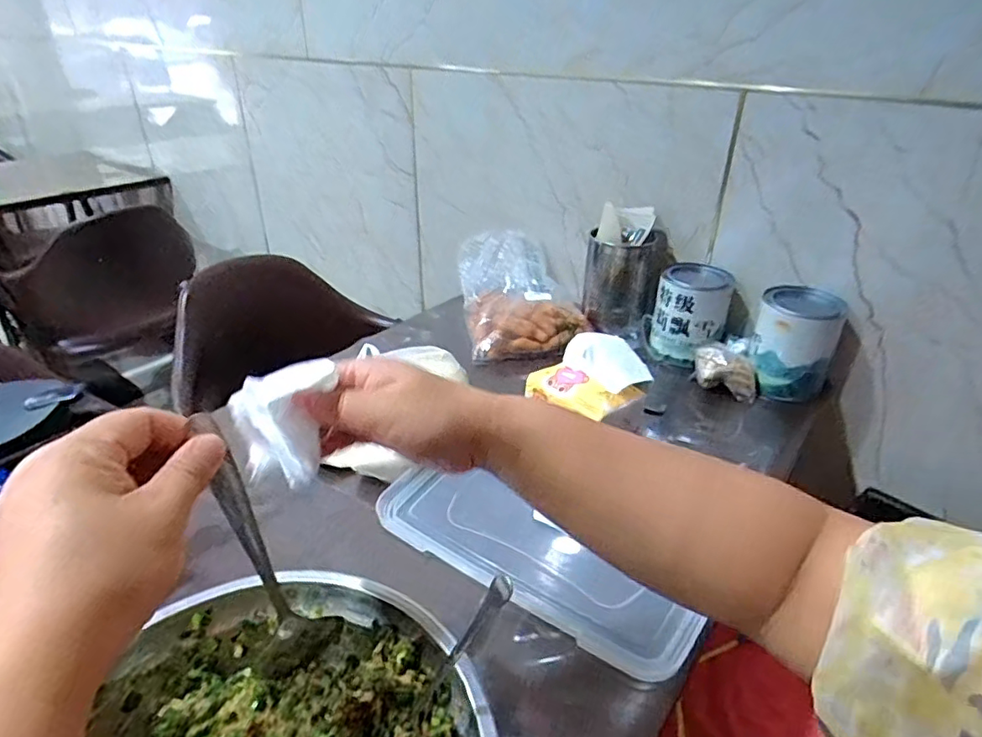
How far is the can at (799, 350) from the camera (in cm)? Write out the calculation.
Opposite edges: (799, 285), (799, 402)
True span ≈ 15.4 cm
Span in pixels = 402 − 285 = 117 px
Focal length ≈ 580 px
Distance from the camera = focal length × true span ÷ span in pixels = 580 × 15.4 ÷ 117 = 76.3 cm
